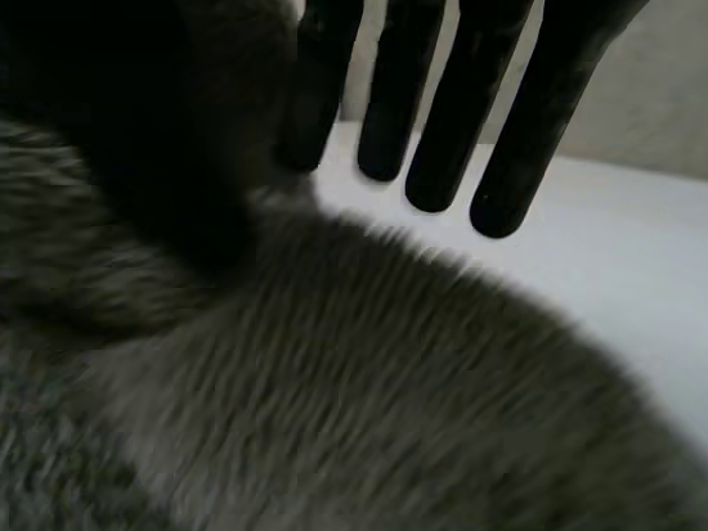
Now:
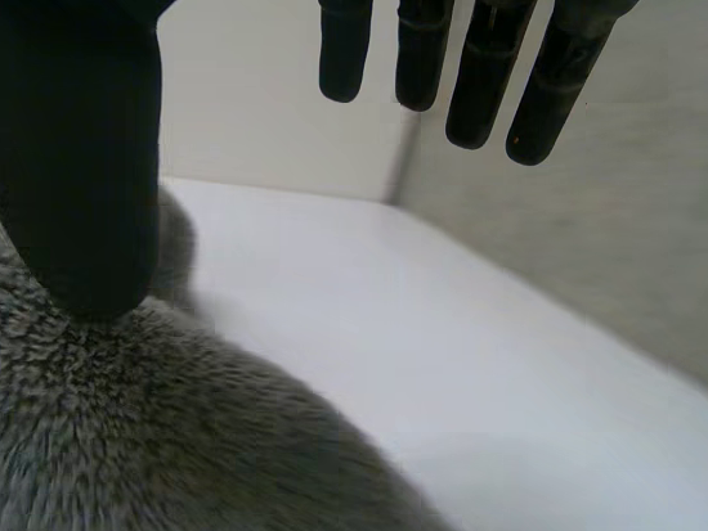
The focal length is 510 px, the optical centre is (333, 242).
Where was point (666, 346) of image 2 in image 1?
[655, 151]
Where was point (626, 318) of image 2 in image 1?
[609, 139]
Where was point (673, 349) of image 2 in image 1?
[663, 150]
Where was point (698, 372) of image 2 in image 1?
[692, 163]
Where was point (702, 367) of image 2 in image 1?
[694, 157]
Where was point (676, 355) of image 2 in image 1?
[667, 155]
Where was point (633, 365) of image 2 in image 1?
[630, 178]
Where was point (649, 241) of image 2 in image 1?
[611, 54]
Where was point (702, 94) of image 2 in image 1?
out of view
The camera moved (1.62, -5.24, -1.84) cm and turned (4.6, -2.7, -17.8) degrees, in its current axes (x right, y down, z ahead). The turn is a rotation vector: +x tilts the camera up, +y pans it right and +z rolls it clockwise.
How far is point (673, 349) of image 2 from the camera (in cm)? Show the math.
Same point in image 1: (663, 150)
Lens distortion: small
With the camera's turn undone = (663, 150) rotated by (-4.6, 2.7, 17.8) degrees = (703, 300)
Shift in y = 300 - 349 = -49 px
Pixels from centre = 300 - 242 = 58 px
Depth = (focal length · move down - pixels from centre · move ahead) / shift = (510 · (-5.24) - 58 · (-1.84)) / (-49) = (-2672.4 - (-106.72)) / (-49) = -2565.68 / (-49) = 52.4 cm
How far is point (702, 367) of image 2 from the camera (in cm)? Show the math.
Same point in image 1: (694, 157)
Lens distortion: small
With the camera's turn undone = (694, 157) rotated by (-4.6, 2.7, 17.8) degrees = (733, 317)
Shift in y = 317 - 367 = -50 px
Pixels from centre = 317 - 242 = 75 px
Depth = (focal length · move down - pixels from centre · move ahead) / shift = (510 · (-5.24) - 75 · (-1.84)) / (-50) = (-2672.4 - (-138)) / (-50) = -2534.4 / (-50) = 50.7 cm
